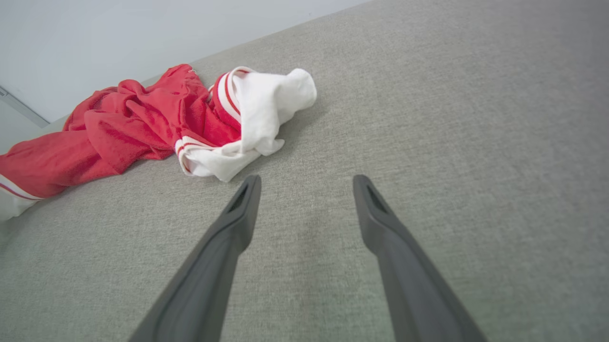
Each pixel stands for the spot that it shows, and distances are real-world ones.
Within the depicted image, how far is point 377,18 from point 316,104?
175mm

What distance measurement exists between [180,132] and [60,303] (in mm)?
166

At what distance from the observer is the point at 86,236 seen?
0.658 feet

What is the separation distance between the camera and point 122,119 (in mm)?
227

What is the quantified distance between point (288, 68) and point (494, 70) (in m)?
0.19

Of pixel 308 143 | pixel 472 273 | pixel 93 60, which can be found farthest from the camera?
pixel 93 60

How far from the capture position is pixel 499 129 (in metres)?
0.15

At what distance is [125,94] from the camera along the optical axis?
27.5 cm

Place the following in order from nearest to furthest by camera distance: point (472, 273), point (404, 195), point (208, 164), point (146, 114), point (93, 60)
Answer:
point (472, 273), point (404, 195), point (208, 164), point (146, 114), point (93, 60)

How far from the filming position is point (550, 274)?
103 millimetres

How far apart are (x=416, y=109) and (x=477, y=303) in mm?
128

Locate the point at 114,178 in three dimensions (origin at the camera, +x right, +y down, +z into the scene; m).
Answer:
(-0.194, 0.010, 0.235)

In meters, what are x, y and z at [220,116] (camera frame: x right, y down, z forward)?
(-0.068, -0.043, 0.191)

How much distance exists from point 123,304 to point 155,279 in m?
0.03

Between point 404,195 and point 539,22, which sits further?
point 539,22

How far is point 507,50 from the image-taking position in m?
0.19

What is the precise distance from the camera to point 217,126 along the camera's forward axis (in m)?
0.19

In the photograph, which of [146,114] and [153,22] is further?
[153,22]

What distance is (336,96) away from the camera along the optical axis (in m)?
0.21

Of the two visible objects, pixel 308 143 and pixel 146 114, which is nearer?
pixel 308 143

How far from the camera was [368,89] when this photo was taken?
8.00 inches

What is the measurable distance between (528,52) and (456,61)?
0.180ft

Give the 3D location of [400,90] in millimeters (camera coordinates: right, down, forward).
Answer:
(79, -64, 191)
